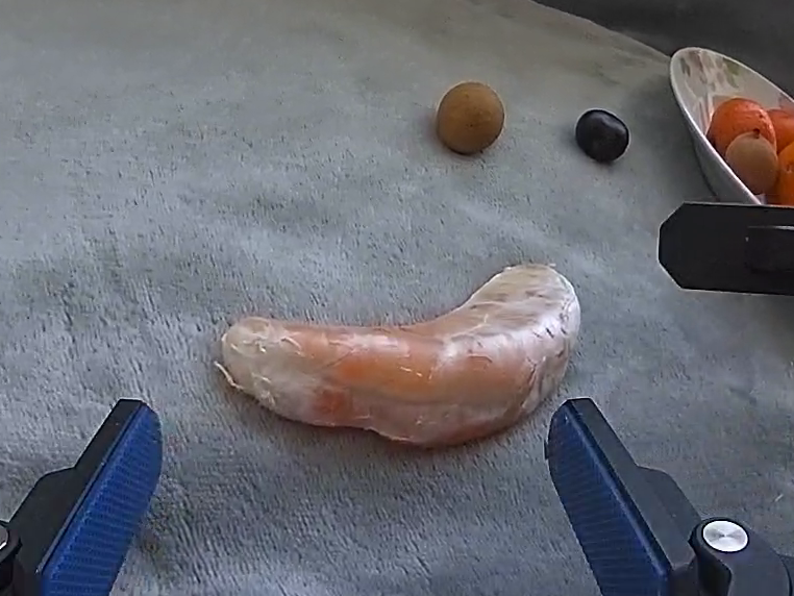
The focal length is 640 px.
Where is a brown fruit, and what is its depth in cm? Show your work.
Pixel: (469, 112)
Opposite edges: (469, 81), (469, 154)
Size in pixels = 154 - 81 = 73 px
Physical size ≈ 2.7 cm
Distance = focal length * physical size / size in pixels = 640 * 2.7 / 73 = 23.7 cm
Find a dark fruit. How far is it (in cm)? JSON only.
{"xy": [602, 135], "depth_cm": 25.2}
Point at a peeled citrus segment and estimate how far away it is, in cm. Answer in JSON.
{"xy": [463, 375], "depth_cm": 13.8}
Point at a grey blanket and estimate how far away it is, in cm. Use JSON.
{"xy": [87, 126], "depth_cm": 18.2}
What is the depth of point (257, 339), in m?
0.14
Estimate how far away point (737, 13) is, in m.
0.38
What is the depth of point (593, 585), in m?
0.13
